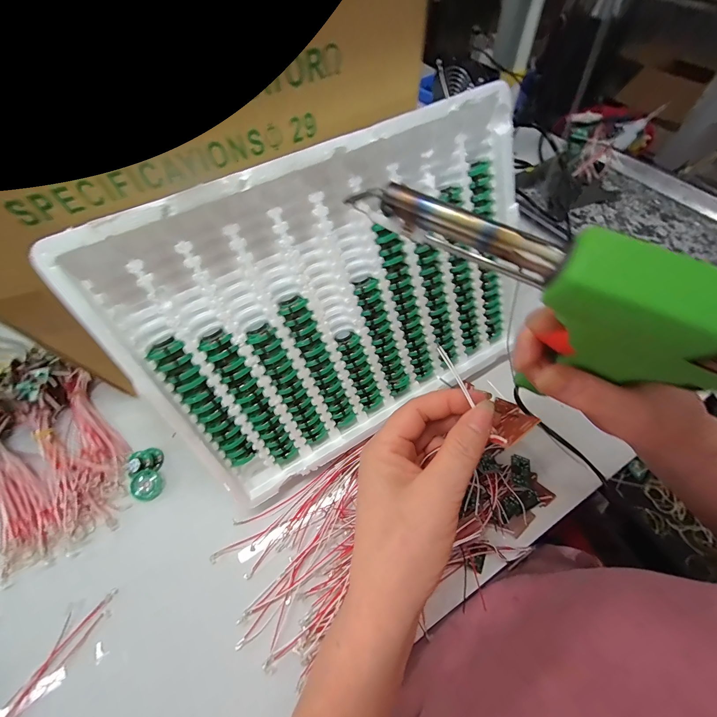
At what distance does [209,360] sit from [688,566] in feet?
2.367

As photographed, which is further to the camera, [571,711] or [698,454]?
[698,454]

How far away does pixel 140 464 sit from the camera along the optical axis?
315mm

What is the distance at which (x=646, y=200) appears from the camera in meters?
0.519

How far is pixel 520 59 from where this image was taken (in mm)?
520

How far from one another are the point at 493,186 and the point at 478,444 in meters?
0.235

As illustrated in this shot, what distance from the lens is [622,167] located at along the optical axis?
542 millimetres

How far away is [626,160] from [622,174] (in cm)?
2.3

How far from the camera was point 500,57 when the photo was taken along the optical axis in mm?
524

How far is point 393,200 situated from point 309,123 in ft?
0.455

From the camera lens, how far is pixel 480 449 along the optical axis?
0.175 metres

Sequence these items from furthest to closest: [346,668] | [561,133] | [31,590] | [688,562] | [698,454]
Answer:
[561,133] → [688,562] → [31,590] → [698,454] → [346,668]

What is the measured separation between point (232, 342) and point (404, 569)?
191 millimetres

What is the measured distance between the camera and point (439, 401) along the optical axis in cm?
19.2

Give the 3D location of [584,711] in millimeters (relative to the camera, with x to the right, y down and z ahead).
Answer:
(110, 172, 151)

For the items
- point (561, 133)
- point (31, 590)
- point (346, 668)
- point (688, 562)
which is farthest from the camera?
point (561, 133)

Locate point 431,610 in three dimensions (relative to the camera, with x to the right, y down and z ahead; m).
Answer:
(0.062, 0.214, 0.262)

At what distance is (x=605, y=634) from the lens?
172mm

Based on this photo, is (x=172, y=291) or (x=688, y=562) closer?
(x=172, y=291)

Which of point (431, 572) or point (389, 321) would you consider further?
point (389, 321)

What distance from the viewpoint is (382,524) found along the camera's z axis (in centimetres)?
16.4

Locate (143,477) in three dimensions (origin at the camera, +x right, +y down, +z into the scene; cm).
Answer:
(-21.9, 12.1, 31.4)

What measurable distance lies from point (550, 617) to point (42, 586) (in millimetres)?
420
